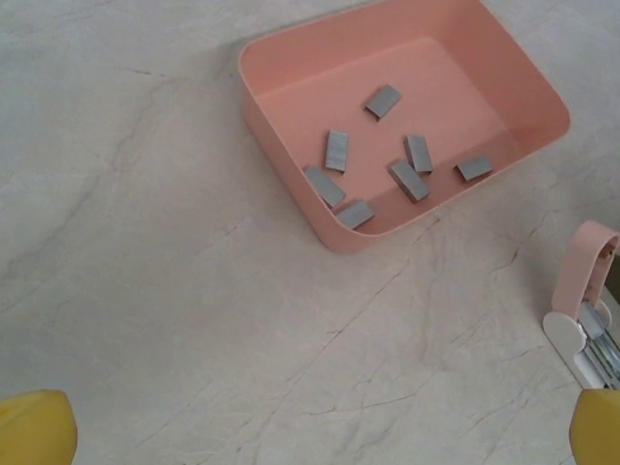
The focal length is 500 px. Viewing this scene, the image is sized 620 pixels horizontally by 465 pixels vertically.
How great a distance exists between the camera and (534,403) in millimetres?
273

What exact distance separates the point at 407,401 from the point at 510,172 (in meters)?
0.171

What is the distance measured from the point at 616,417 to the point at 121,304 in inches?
8.66

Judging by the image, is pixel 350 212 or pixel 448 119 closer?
pixel 350 212

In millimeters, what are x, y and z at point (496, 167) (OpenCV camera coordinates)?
(124, -43, 330)

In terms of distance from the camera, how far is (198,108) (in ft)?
0.982

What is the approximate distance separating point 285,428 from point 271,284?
0.239ft

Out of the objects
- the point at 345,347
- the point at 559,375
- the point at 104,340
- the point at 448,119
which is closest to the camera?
the point at 104,340

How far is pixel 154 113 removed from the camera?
292mm

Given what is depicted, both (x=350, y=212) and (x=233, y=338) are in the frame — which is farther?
(x=350, y=212)

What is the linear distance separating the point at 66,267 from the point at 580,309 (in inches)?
10.69

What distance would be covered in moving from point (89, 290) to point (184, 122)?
4.36 inches

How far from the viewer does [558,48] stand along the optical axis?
1.296 feet

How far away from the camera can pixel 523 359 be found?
0.282m

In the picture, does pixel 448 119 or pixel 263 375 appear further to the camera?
pixel 448 119

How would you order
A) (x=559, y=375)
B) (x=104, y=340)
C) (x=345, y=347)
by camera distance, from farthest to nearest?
(x=559, y=375) > (x=345, y=347) > (x=104, y=340)

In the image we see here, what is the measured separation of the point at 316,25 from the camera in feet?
0.949

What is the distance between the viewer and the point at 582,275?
9.99 inches

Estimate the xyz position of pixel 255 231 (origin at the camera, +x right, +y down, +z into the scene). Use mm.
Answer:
(-30, -1, 277)

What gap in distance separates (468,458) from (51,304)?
222 millimetres

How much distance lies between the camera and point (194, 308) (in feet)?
0.832

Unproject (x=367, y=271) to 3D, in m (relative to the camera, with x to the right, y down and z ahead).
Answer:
(0.032, 0.022, 0.282)

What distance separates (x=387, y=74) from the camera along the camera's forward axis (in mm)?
340
